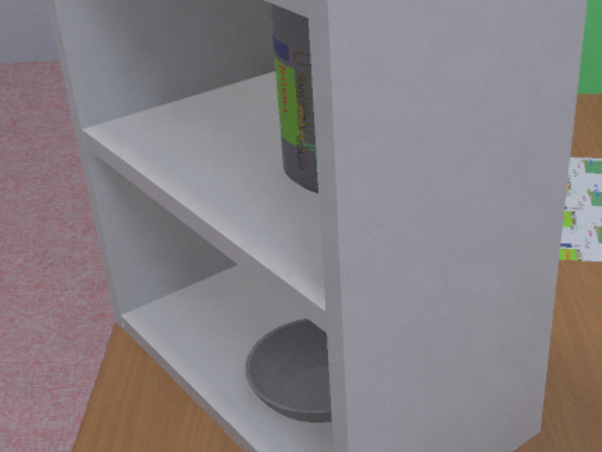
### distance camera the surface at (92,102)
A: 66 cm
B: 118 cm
A

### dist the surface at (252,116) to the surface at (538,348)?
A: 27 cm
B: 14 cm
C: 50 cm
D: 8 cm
A

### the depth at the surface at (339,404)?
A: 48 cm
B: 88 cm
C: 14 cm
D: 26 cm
A

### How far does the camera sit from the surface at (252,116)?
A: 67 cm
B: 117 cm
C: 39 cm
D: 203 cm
A

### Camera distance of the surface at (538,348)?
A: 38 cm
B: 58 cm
B

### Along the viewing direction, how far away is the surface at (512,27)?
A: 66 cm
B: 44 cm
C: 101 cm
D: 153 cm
B

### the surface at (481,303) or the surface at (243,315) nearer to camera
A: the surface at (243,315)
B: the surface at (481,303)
B

